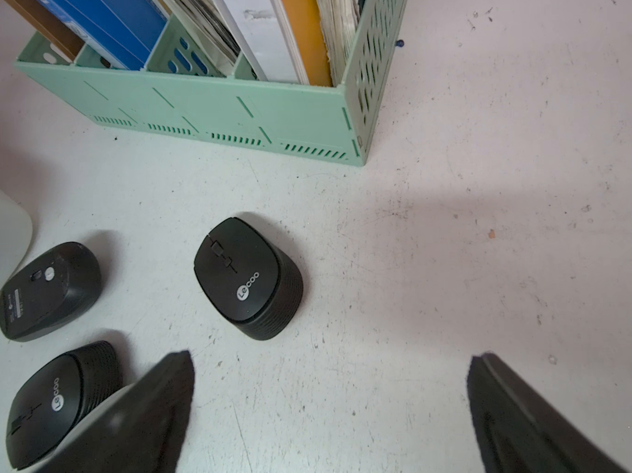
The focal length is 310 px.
How far away along the pointing direction is the mint-green file organizer at column 306, row 121 from the gripper fingertips? Round it. Use a full sentence.
=> The approach-axis offset between the TCP and the mint-green file organizer at column 306, row 121 is 16 centimeters.
Looking at this frame, how far are the fingertips from the black mouse at column 247, row 275? Round it. Use a full sentence.
=> The gap between the jaw tips and the black mouse at column 247, row 275 is about 14 centimeters.
Compared with the jaws, is the mint-green file organizer at column 306, row 121 on the left or the right? Use a full sentence.
=> The side of the gripper that the mint-green file organizer at column 306, row 121 is on is the left.
